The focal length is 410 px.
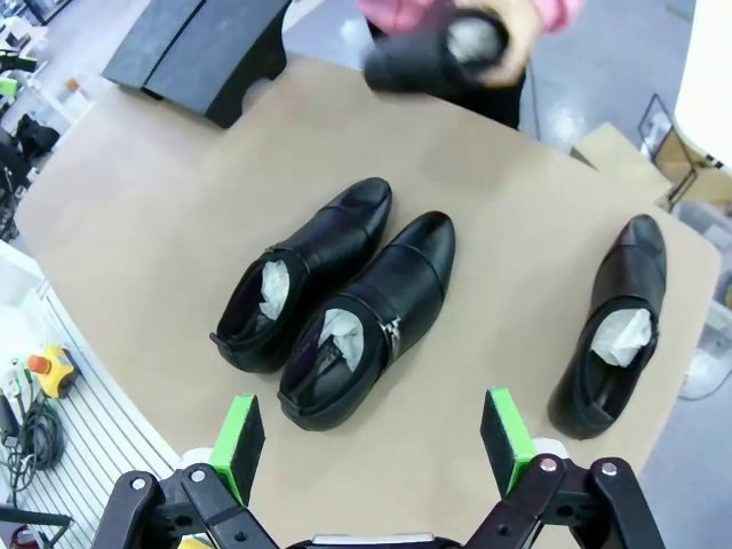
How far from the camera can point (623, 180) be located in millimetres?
1165

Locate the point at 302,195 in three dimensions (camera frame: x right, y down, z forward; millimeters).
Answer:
(-85, -118, 541)

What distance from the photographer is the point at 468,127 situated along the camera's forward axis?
20.95 inches

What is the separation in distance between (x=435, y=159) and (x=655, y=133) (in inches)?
56.29

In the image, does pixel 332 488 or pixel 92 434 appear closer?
pixel 332 488

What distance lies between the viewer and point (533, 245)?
457 mm

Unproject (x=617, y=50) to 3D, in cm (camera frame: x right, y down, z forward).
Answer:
(124.8, -115.8, 156.2)

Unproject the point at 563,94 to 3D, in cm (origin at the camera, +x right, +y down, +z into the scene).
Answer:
(84.7, -81.4, 151.7)

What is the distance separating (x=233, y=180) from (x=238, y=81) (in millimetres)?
165

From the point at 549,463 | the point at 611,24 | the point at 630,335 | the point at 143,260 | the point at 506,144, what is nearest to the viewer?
the point at 549,463

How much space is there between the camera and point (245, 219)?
0.546 meters

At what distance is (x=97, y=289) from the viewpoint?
1.840ft

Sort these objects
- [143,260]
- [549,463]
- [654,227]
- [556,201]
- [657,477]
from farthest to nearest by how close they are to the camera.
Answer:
[657,477] → [143,260] → [556,201] → [654,227] → [549,463]

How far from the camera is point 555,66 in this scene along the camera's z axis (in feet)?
5.174

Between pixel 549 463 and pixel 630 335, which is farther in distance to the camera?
pixel 630 335

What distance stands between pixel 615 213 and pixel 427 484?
1.281 feet

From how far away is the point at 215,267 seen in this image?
1.734ft

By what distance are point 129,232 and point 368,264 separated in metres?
0.415

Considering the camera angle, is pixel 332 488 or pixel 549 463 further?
pixel 332 488

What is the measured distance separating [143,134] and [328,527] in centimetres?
71.7

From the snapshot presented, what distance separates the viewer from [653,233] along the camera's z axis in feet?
1.314

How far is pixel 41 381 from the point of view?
0.616 meters

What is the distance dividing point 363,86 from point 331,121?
0.084m
